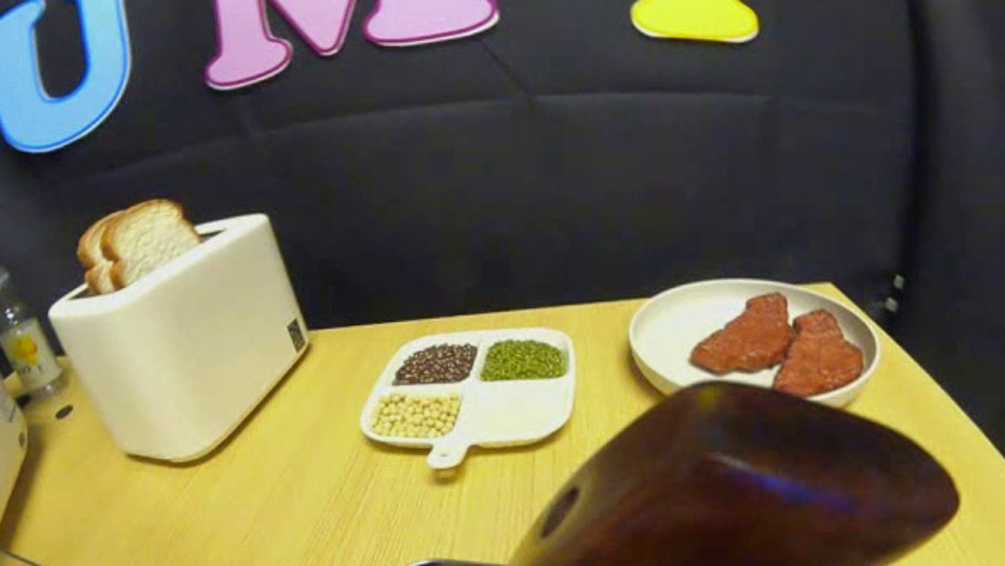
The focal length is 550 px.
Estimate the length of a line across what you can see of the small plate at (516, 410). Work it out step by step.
Actual size ≈ 15.7 cm
Edges: (362, 407), (572, 390)
Size in pixels = √((572 - 362)² + (407 - 390)²) = 211 px
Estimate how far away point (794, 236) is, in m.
0.601
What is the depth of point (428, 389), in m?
0.411
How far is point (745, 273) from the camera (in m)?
0.630
